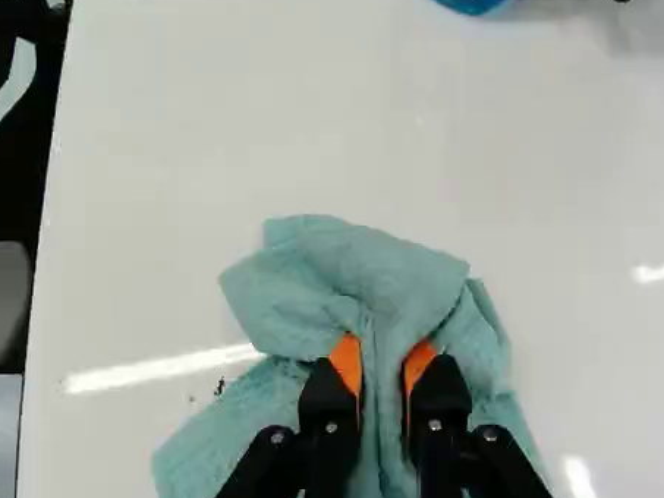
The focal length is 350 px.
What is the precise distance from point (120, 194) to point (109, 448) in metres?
0.175

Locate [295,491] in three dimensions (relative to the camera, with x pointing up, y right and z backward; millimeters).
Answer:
(-87, -13, -120)

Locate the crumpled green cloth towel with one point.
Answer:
(390, 265)

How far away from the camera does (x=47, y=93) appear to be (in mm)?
665

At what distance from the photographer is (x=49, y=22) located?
2.067ft

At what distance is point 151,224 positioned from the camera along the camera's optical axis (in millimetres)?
270

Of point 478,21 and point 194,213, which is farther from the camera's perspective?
point 478,21

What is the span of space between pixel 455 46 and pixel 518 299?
0.768 feet

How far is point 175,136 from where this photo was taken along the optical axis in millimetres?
304

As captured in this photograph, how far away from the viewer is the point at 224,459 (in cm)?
17.0

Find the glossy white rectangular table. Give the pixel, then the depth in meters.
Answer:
(529,112), 0.276 meters

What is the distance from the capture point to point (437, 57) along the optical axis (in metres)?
0.311

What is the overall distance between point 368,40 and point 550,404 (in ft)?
1.067

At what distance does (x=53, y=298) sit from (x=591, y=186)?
384 mm

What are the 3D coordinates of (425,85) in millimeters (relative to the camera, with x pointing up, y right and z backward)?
(135, 79, -299)

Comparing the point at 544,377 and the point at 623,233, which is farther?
the point at 623,233

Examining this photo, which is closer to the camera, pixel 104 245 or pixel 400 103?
pixel 104 245

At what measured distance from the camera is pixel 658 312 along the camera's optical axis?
0.196 metres

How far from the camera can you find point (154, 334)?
0.234 metres
